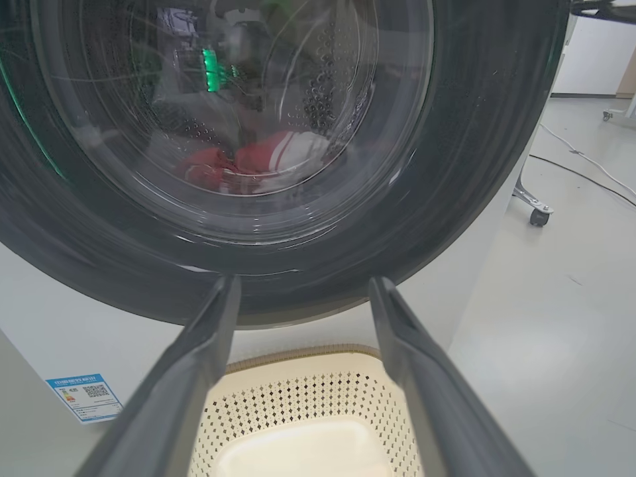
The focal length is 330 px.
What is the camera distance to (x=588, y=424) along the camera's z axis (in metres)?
0.48

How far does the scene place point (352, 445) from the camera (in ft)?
1.44

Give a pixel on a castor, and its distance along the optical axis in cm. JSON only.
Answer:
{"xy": [539, 216], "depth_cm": 96.8}

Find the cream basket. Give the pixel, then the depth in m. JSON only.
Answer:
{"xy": [284, 398], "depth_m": 0.429}

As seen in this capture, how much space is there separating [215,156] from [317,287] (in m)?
0.18

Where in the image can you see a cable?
(628, 199)

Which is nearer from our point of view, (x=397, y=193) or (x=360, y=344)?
(x=397, y=193)

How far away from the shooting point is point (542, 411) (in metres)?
0.49

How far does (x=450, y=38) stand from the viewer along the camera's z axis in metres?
0.24

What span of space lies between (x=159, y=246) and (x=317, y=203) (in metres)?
0.15

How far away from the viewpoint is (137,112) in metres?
0.29

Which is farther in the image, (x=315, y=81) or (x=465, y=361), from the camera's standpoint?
(x=465, y=361)

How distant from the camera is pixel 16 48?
7.92 inches

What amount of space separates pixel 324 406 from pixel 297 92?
0.40 m

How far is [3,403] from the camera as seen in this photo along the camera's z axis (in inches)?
18.64

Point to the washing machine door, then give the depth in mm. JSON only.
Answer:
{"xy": [469, 132], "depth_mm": 264}

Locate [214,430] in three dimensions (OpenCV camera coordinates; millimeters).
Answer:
(-129, 242, 404)

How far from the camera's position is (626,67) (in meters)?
2.38

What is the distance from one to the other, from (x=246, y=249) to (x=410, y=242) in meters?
0.15

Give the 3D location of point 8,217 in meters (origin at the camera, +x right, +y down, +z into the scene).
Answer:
(-0.228, -0.015, 0.226)

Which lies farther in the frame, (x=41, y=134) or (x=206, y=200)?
(x=206, y=200)
